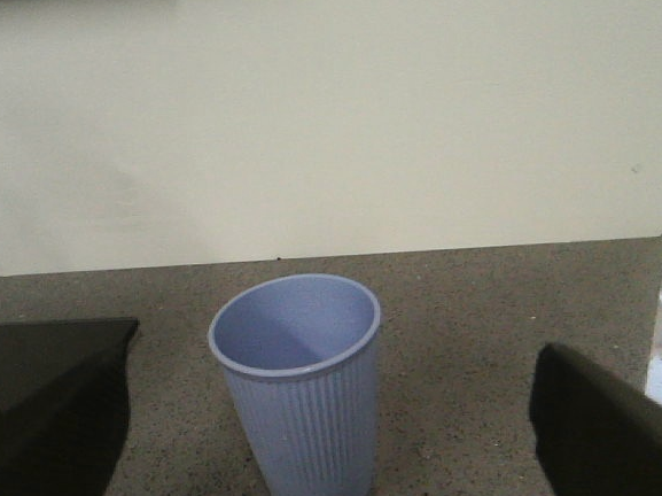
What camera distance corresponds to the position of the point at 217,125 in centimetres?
50.7

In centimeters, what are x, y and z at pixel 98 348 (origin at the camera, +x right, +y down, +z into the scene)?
(-18.4, 7.9, 45.3)

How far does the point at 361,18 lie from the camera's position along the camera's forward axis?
0.455 metres

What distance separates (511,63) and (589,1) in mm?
70

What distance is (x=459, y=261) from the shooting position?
52.0 cm

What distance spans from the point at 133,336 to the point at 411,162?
0.284 m

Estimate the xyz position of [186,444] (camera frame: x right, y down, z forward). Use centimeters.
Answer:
(-9.0, 12.2, 35.7)

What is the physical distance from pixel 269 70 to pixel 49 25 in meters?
0.192

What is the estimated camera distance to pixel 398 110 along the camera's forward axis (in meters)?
0.487

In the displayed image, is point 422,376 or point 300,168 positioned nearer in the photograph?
point 422,376

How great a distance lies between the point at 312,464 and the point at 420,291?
242 mm

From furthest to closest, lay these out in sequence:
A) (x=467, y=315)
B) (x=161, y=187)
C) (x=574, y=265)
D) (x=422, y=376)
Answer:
(x=161, y=187) → (x=574, y=265) → (x=467, y=315) → (x=422, y=376)

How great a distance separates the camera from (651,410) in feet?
0.280

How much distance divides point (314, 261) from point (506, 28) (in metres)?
0.269

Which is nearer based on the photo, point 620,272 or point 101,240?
point 620,272

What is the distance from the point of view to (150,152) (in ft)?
1.717

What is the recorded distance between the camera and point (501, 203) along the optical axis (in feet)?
1.708

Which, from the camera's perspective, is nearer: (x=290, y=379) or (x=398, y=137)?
(x=290, y=379)

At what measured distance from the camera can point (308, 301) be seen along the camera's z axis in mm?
307

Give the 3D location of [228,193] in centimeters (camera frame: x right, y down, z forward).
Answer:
(-9.8, -5.2, 53.8)

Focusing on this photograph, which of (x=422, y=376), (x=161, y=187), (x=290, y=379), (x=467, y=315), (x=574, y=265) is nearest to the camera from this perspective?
(x=290, y=379)

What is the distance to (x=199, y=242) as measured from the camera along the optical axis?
1.859 ft

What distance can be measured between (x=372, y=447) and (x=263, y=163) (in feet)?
0.994
